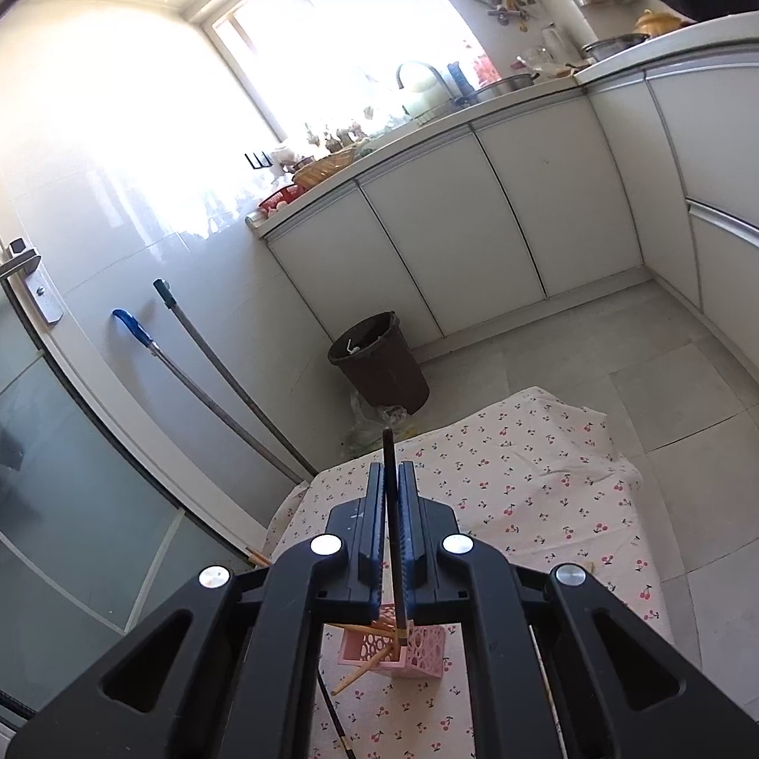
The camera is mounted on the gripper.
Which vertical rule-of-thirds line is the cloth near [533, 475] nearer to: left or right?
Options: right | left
right
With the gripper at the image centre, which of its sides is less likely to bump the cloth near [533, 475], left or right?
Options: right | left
left
